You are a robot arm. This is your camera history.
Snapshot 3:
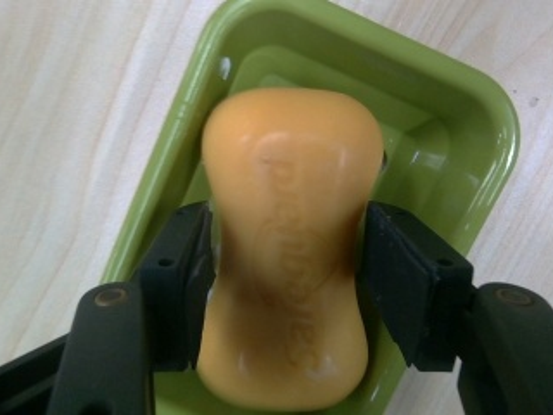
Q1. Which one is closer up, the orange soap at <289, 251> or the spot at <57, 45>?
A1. The orange soap at <289, 251> is nearer.

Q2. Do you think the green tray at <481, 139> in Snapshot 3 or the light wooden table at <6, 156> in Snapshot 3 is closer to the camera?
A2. That's the green tray.

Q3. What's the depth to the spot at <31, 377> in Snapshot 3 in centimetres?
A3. That's 5.9 cm.

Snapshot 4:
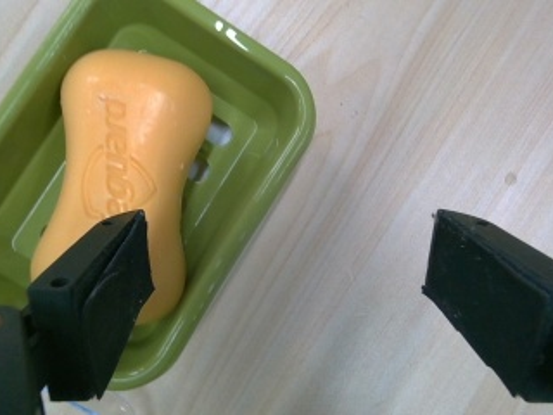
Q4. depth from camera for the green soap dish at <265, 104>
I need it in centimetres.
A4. I'd estimate 14.9 cm.

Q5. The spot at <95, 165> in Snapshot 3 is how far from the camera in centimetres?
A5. The camera is 13.4 cm from the spot at <95, 165> in Snapshot 3.

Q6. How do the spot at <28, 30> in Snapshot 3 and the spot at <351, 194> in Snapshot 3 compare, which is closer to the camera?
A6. I'd say the spot at <351, 194> in Snapshot 3.

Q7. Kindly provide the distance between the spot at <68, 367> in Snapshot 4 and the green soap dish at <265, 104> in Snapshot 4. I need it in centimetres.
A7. roughly 11.5 cm

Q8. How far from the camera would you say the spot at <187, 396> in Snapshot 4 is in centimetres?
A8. Close to 16.0 cm.

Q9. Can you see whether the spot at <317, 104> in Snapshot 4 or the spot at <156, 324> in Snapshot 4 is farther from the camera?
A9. I'd go with the spot at <317, 104> in Snapshot 4.

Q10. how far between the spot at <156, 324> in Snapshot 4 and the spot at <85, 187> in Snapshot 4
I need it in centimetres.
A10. Looks like 5.3 cm.

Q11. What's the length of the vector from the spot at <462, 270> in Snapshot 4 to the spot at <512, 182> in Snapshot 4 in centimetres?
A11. approx 12.9 cm

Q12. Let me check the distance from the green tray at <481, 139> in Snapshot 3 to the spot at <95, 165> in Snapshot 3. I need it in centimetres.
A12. approx 12.6 cm

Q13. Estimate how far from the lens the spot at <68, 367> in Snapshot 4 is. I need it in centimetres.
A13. Around 6.3 cm.

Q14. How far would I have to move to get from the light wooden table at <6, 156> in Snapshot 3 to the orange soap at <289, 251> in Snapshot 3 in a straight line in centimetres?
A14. About 12.0 cm apart.

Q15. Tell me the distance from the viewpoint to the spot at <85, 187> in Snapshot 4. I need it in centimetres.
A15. The camera is 11.0 cm from the spot at <85, 187> in Snapshot 4.

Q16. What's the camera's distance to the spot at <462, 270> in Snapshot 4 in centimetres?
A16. 8.8 cm or so.

